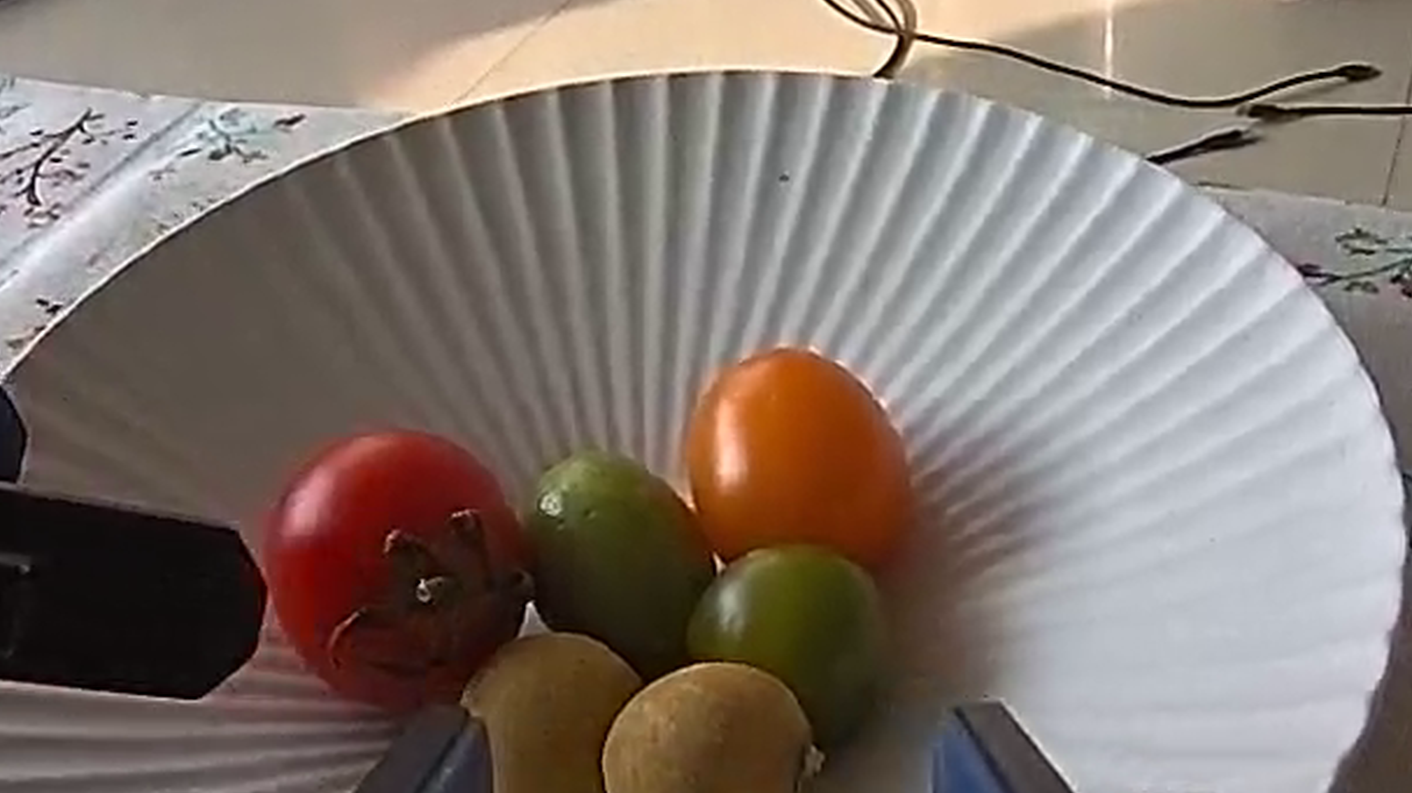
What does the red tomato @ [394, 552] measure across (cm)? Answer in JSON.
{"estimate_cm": 3.5}
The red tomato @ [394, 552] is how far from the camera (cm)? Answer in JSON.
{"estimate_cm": 21.6}
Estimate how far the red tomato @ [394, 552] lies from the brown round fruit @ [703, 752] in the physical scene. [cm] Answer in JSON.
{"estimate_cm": 4.8}
